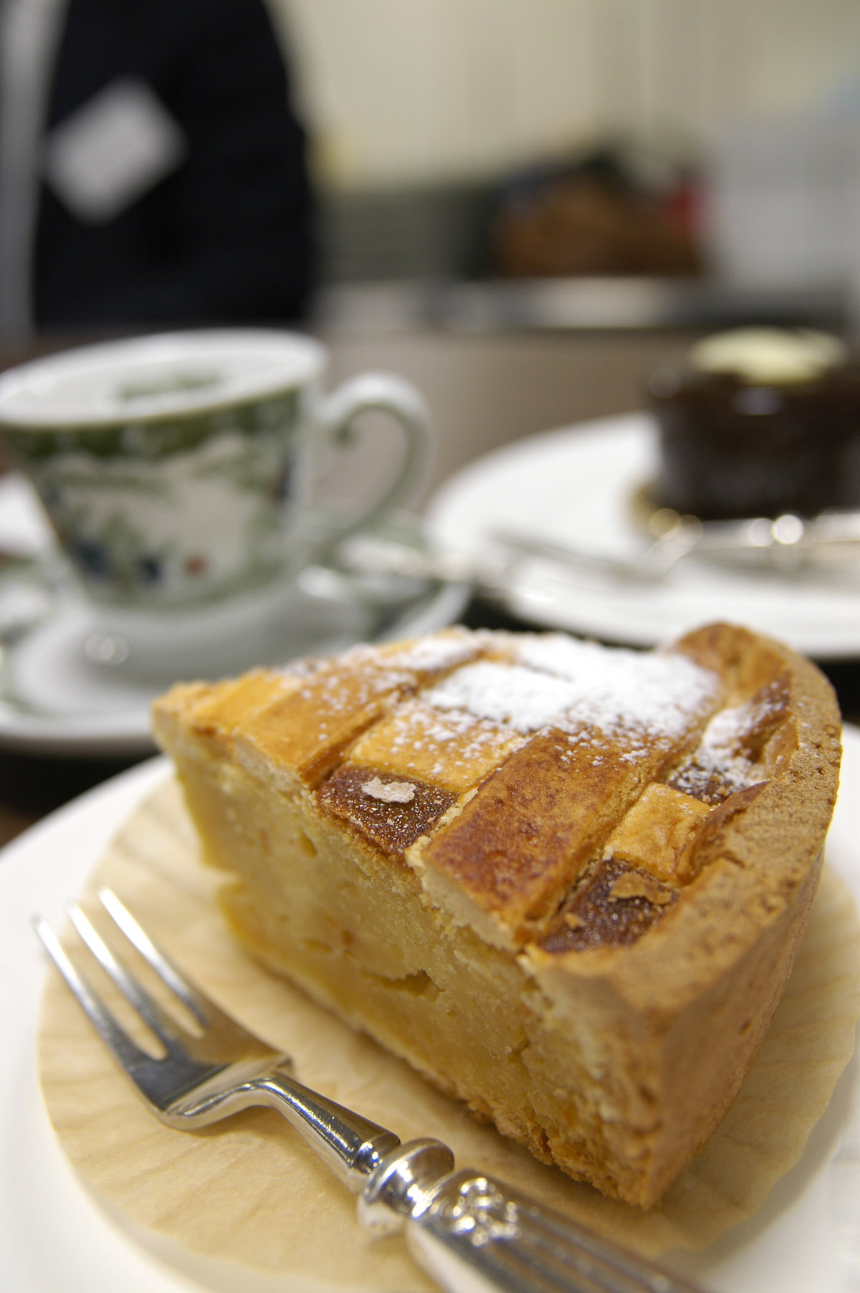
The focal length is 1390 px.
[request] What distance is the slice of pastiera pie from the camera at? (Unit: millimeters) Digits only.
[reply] 188
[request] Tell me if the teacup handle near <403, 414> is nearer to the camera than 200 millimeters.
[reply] No.
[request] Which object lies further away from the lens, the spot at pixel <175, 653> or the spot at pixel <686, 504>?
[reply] spot at pixel <686, 504>
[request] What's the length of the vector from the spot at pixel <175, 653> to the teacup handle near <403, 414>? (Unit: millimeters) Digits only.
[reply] 83
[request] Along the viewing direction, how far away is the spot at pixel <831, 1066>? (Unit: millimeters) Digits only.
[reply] 189
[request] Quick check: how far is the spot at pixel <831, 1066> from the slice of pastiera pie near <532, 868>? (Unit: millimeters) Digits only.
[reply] 49
